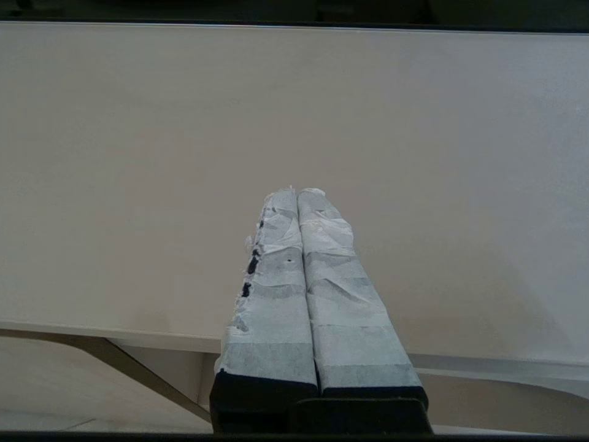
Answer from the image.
Point (467, 165) is at a depth of 291 mm.
Point (334, 175) is at a depth of 282 mm.
Point (232, 119) is at a depth of 307 mm.
Point (365, 237) is at a depth of 258 mm.
Point (345, 77) is at a depth of 334 mm.
Point (69, 300) is at a depth of 228 mm.
Seen from the camera, point (106, 245) lies at a depth of 247 mm.
